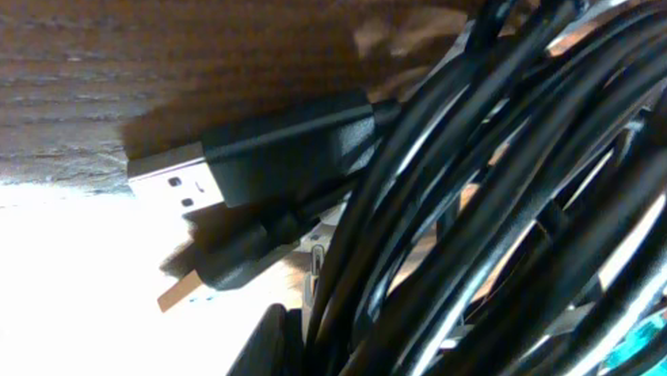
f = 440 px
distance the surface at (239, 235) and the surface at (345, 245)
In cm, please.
Estimated: 2.4cm.
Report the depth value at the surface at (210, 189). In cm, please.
It's about 7.3cm away.
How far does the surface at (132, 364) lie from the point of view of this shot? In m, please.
That's 0.114m.
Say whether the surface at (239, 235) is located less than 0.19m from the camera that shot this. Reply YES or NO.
YES
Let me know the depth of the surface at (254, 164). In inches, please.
About 2.9in.
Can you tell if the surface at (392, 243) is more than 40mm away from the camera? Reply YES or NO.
YES
